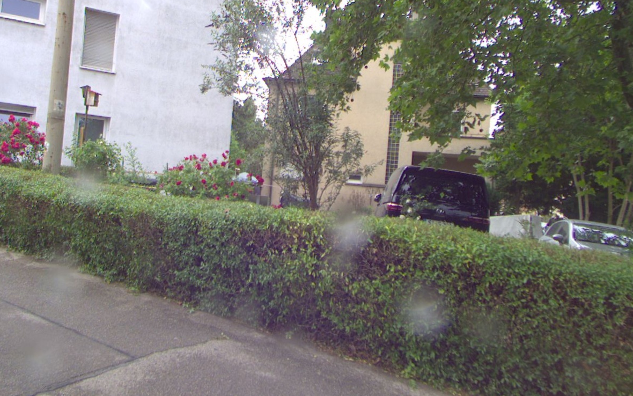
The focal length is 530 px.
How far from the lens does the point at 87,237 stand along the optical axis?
5934 mm

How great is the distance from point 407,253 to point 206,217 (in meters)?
1.97

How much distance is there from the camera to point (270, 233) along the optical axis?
15.6ft

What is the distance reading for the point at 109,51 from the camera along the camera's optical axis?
539 inches

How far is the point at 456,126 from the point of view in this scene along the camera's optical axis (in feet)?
25.4

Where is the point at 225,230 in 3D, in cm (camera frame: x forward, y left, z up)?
(485, 84, -29)

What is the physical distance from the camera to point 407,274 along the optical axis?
162 inches

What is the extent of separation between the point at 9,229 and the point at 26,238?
0.45 m

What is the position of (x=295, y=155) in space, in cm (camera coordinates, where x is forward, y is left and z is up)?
(681, 28, 53)

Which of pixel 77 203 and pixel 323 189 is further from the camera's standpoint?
pixel 323 189

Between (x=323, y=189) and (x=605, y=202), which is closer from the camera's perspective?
(x=323, y=189)

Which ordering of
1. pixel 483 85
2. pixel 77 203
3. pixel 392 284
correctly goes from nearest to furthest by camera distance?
pixel 392 284 < pixel 77 203 < pixel 483 85

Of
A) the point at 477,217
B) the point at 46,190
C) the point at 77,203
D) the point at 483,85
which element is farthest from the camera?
the point at 477,217

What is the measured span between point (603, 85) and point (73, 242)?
6462mm

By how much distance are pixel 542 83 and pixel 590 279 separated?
4442 millimetres

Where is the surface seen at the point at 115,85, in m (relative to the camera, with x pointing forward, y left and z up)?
(13.60, 5.38, 2.91)

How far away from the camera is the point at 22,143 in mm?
9016

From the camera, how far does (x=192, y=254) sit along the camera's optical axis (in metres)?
5.09

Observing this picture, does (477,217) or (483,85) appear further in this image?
(477,217)

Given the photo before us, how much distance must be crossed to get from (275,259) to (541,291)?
79.1 inches

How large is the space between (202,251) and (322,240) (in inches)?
52.8

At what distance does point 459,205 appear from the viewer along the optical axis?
9.62 metres

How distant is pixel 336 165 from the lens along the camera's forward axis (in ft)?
24.1
